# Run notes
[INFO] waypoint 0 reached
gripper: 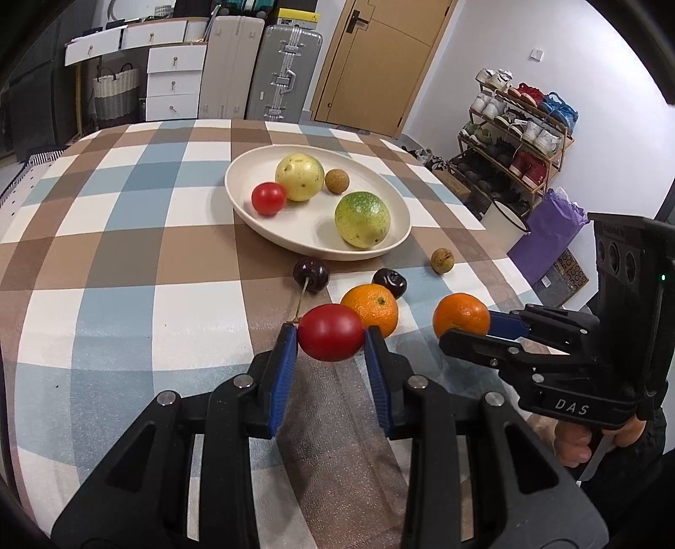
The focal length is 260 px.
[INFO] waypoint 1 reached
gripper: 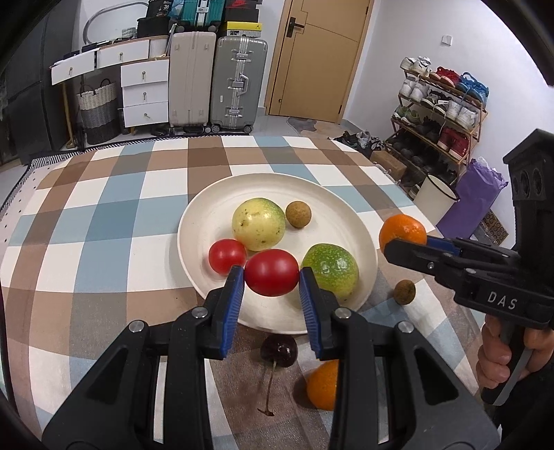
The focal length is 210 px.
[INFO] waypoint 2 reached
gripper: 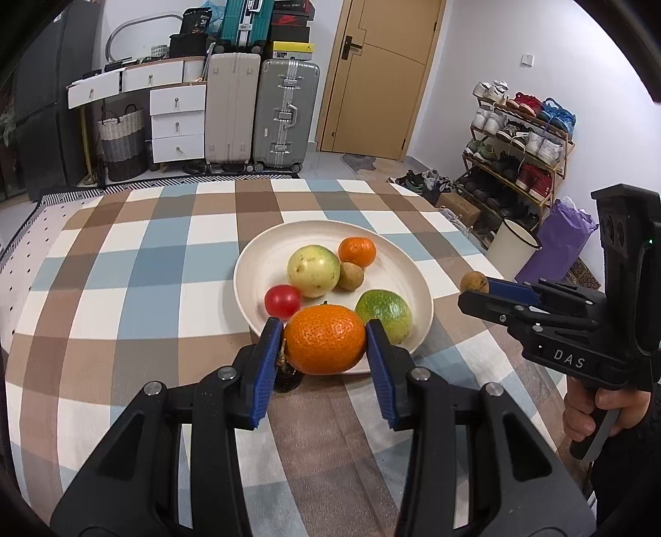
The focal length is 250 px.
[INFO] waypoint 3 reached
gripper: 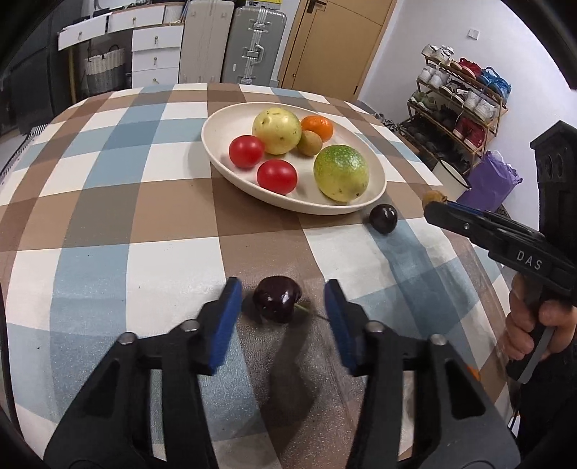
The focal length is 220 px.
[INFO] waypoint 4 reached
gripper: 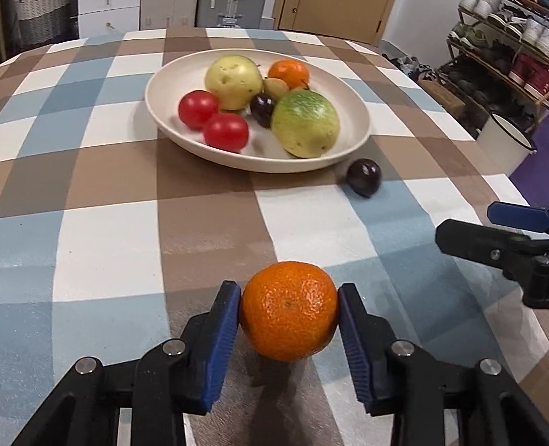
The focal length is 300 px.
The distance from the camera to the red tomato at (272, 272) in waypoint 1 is 11 centimetres.
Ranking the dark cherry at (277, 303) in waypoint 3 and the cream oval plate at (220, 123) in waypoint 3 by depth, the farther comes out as the cream oval plate.
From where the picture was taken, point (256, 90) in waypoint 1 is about 130 centimetres away.
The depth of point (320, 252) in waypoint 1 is 16 centimetres.
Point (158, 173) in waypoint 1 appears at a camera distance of 28 centimetres.
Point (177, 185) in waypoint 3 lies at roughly 17 centimetres from the camera.
